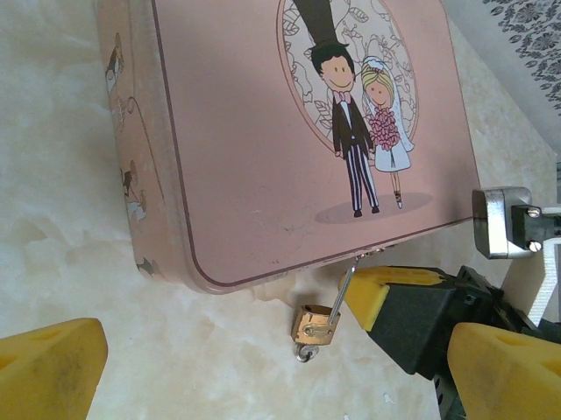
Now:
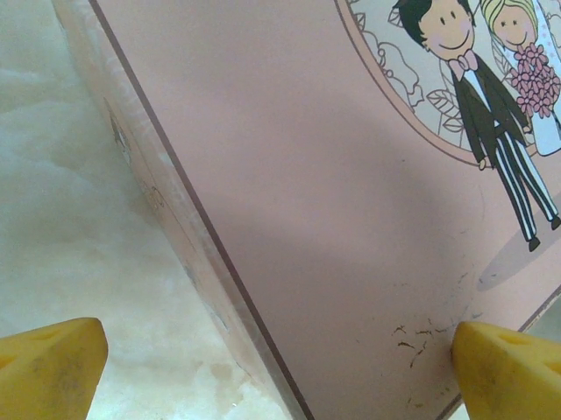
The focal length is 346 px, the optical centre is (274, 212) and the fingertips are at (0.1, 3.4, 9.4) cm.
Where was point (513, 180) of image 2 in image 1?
[354, 172]
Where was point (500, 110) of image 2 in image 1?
[358, 132]
